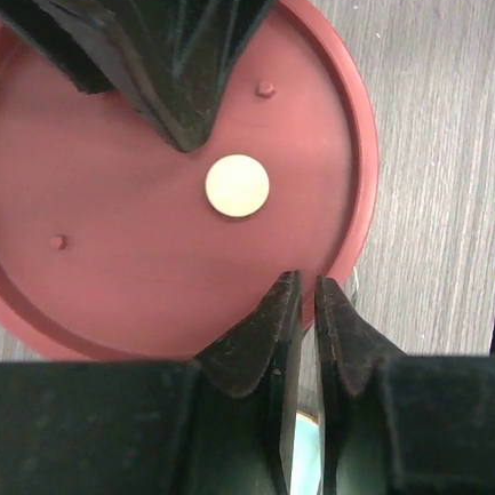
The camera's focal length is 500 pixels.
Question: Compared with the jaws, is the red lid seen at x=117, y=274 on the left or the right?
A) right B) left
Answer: B

